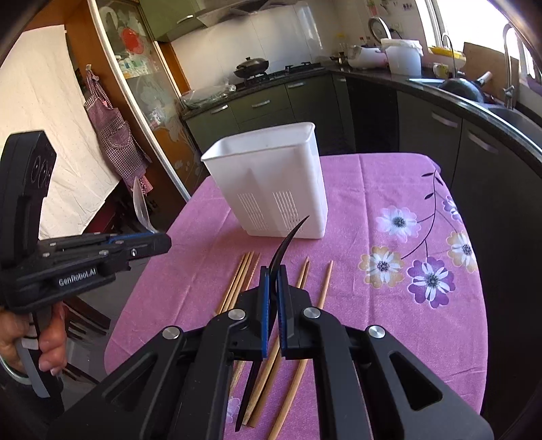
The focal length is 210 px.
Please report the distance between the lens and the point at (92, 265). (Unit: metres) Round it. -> 0.09 metres
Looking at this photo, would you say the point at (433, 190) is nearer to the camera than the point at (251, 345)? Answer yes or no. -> No
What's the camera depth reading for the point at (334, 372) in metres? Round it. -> 0.05 metres
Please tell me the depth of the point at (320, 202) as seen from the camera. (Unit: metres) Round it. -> 0.26 metres
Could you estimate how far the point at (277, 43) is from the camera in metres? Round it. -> 1.50 metres
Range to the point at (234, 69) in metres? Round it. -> 1.66 metres
